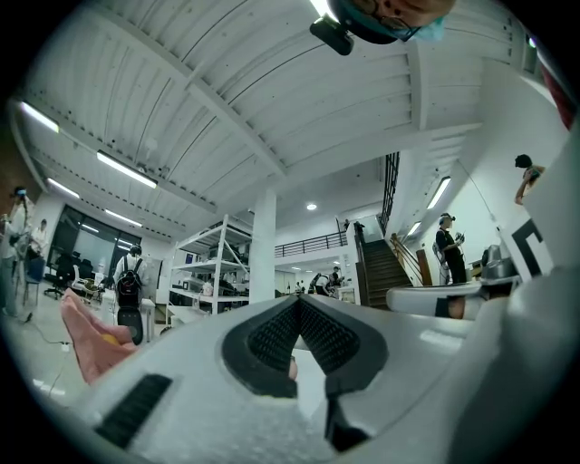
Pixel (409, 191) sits 2.4m from the camera.
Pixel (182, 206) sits 2.8m from the camera.
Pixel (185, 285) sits 2.0m from the camera.
